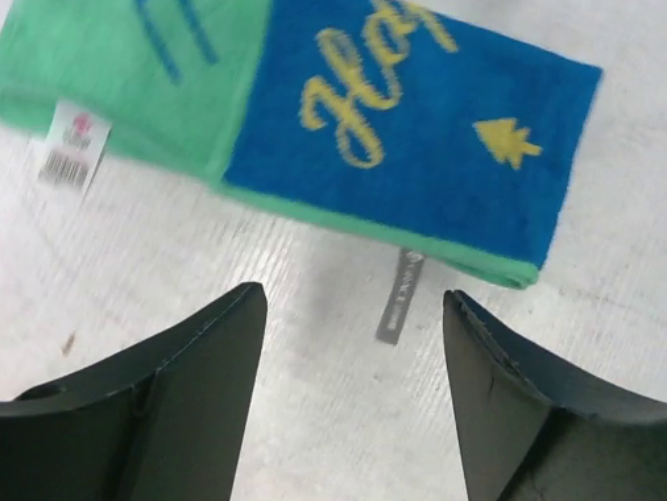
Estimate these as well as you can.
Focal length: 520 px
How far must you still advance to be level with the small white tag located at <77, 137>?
0.137 m

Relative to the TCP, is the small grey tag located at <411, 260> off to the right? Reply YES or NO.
YES

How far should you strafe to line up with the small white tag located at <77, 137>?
left: 0.157 m

